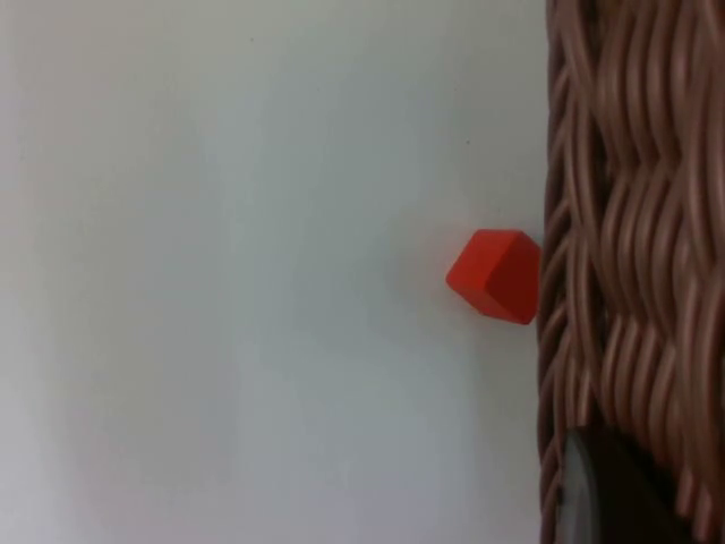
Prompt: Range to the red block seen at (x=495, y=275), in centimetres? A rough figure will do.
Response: 29 cm

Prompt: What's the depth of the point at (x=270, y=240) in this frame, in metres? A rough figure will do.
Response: 0.28 m

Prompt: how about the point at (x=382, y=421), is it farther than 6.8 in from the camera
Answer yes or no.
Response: Yes

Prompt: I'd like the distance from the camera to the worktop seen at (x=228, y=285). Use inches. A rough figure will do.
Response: 11 in

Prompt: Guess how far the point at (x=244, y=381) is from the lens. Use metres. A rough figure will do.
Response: 0.28 m

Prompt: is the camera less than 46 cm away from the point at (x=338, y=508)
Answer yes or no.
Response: Yes

